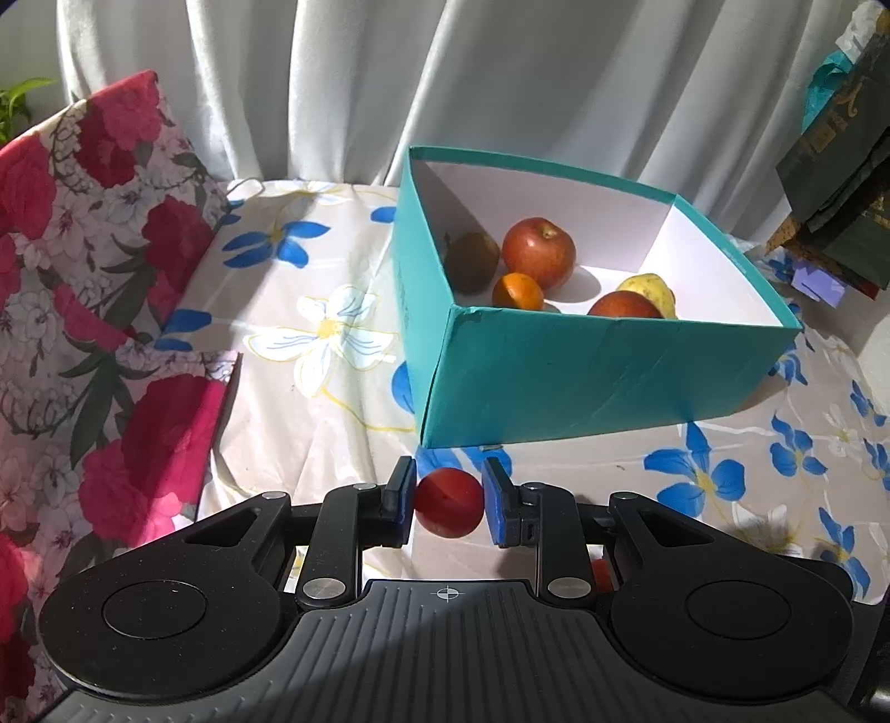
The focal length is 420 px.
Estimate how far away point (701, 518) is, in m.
0.237
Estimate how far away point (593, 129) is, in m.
0.454
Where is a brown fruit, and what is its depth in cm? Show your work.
Position in the image: (471, 261)
Endpoints: (460, 235), (484, 289)
Span in the image = sqrt((484 - 460)**2 + (289 - 235)**2) = 59 px
Real span ~ 5.1 cm
Distance from the camera = focal length * real span / span in the image = 420 * 5.1 / 59 = 36.3 cm
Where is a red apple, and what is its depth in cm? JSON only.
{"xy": [539, 252], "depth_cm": 32.8}
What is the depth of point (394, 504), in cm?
10.3
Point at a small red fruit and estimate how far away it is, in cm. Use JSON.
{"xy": [450, 502], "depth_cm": 12.8}
